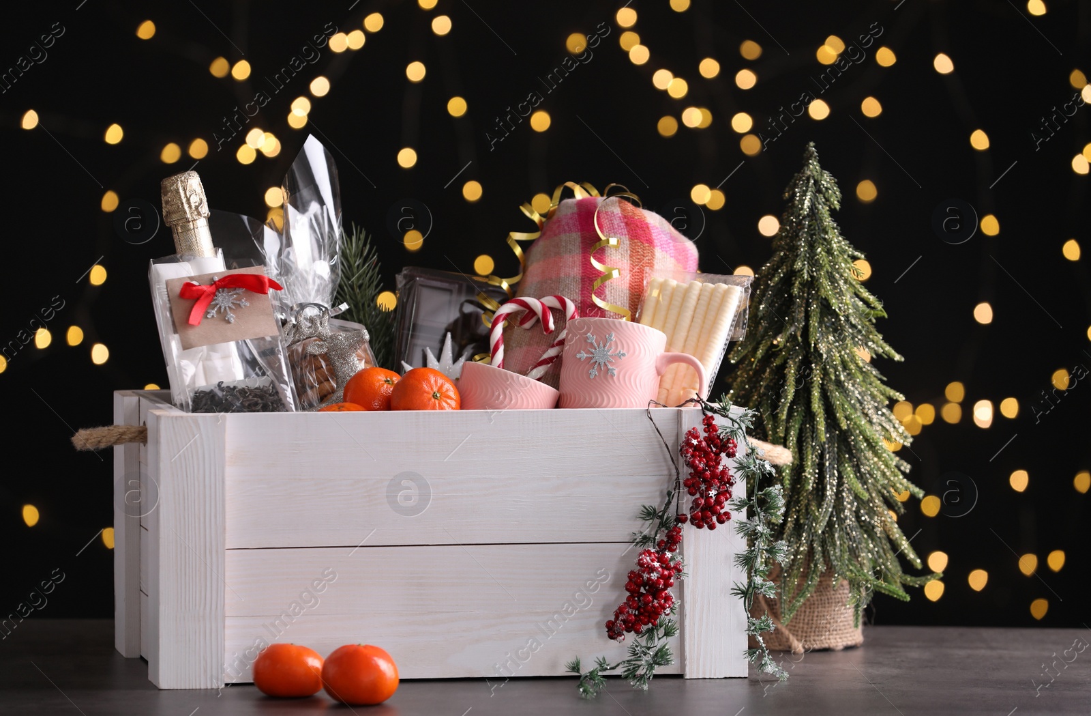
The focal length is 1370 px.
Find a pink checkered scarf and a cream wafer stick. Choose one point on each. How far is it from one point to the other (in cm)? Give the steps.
Pink checkered scarf: at (578, 273), depth ≈ 115.2 cm
Cream wafer stick: at (696, 340), depth ≈ 109.1 cm
Offset in the image plane ≈ 10.8 cm
Depth offset = 115.2 − 109.1 = 6.1 cm
Straight-line distance = √(offset in the image plane² + depth offset²) = √(10.8² + 6.1²) = 12.4 cm
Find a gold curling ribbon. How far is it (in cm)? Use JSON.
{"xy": [609, 242], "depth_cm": 114.6}
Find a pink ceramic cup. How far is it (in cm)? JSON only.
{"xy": [616, 364], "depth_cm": 102.8}
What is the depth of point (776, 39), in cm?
133.3
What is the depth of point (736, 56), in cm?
133.5
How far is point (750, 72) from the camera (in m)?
1.33
